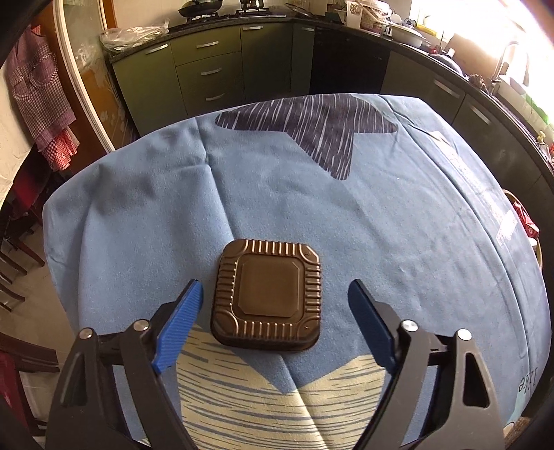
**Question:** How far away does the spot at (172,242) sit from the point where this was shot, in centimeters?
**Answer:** Depth: 15.4cm.

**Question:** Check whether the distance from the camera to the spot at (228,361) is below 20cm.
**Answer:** Yes

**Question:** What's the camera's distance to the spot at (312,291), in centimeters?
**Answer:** Maybe 11.1cm.

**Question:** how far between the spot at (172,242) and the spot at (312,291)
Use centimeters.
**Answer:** They're about 11.3cm apart.

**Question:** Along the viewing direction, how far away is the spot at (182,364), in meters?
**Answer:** Approximately 0.110m.

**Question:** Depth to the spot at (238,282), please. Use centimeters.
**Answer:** Depth: 11.2cm.

